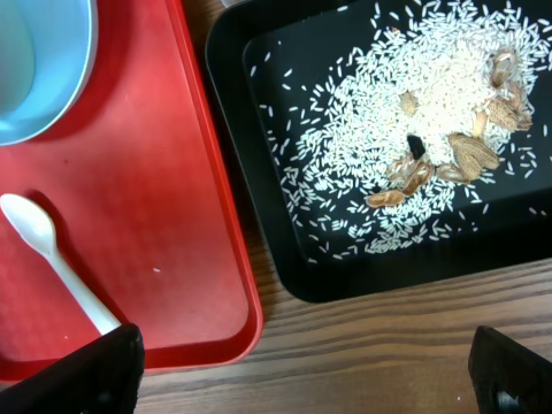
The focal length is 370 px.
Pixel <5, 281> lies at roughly 13.6 inches from the camera.
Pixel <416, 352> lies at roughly 11.3 inches from the camera.
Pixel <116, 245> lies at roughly 12.2 inches from the camera.
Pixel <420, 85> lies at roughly 8.9 inches from the camera.
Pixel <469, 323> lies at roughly 10.7 inches from the camera.
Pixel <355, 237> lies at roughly 10.5 inches from the camera.
